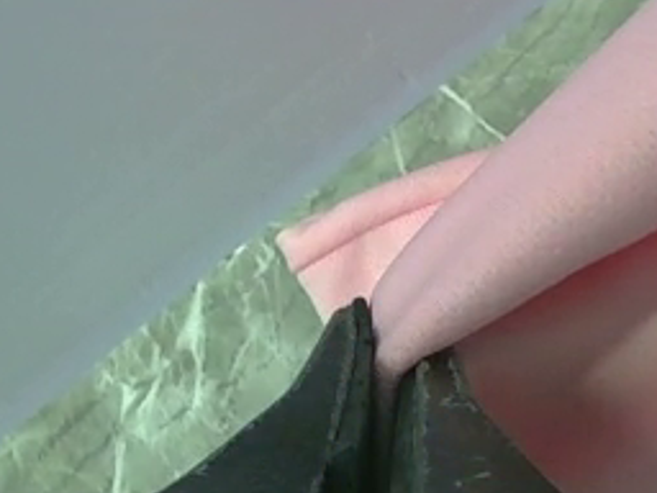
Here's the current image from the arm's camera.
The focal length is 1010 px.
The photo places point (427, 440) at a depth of 10 cm.
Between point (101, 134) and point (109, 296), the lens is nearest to point (101, 134).
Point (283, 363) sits 26 cm from the camera.
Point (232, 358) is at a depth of 26 cm.
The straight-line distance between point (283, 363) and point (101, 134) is 7 cm.
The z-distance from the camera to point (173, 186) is 26 cm.
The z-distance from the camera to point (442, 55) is 26 cm.
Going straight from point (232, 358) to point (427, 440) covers 17 cm.
